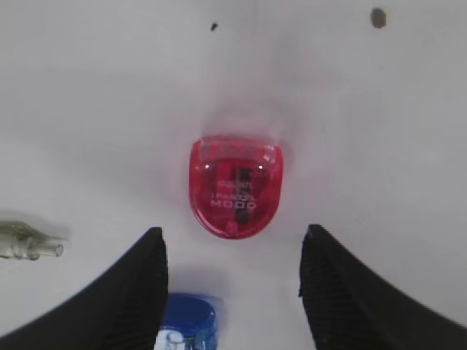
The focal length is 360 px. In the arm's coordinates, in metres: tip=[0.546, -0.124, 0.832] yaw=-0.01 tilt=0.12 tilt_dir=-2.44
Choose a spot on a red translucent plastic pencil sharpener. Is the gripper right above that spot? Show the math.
Red translucent plastic pencil sharpener: pixel (236, 187)
Where the gripper would land: (235, 201)
Offset right in the picture: about 0.000 m
Offset up in the picture: about 0.006 m
Picture right, in the arm's axes = (cos(yaw), sin(yaw)) = (cos(-0.01), sin(-0.01)) = (1.000, -0.010)
Picture up, in the arm's axes = (-sin(yaw), cos(yaw)) = (0.010, 1.000)
Move = offset right * picture right + offset up * picture up = 0.000 * (1.000, -0.010) + 0.006 * (0.010, 1.000) = (0.000, 0.006) m
New position = tip + move = (0.546, -0.124) + (0.000, 0.006) = (0.546, -0.118) m
Length of the move = sqrt(0.000^2 + 0.006^2) = 0.006 m
Lined up (within 0.02 m)? 0.006 < 0.02, so yes
